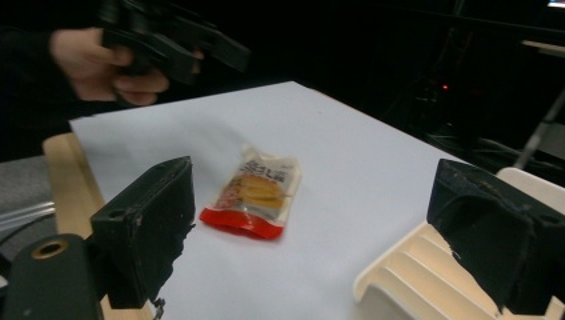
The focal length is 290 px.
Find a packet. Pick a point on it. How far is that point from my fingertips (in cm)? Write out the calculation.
Where the fingertips would meet: at (304, 176), depth ~ 11.2 cm
Packet: at (249, 208), depth ~ 32.0 cm
Ahead = object depth - fingertip depth = 32.0 - 11.2 = 20.8 cm
Right of the fingertips ~ -4.4 cm
Down from the fingertips ~ 4.7 cm
Straight-line distance = sqrt(ahead**2 + right**2 + down**2) = sqrt(20.8**2 + (-4.4)**2 + 4.7**2) = 21.8 cm
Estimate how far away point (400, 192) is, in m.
0.400
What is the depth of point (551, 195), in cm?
27.7
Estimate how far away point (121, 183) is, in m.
0.369
